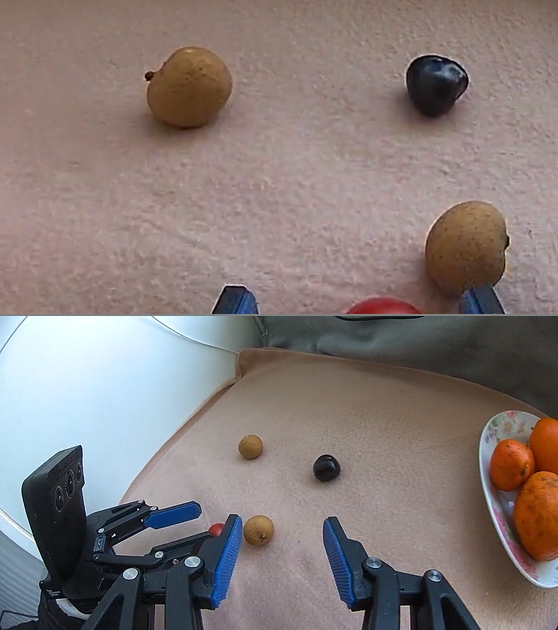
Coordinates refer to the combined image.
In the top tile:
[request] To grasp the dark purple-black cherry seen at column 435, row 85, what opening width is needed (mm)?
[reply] Something like 24 millimetres.
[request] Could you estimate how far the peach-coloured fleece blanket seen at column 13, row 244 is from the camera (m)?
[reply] About 0.138 metres from the camera.
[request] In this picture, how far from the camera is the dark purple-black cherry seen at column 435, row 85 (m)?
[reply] I'd say 0.213 metres.
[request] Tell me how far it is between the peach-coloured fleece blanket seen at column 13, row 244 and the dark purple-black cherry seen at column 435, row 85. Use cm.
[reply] Approximately 16.0 centimetres.
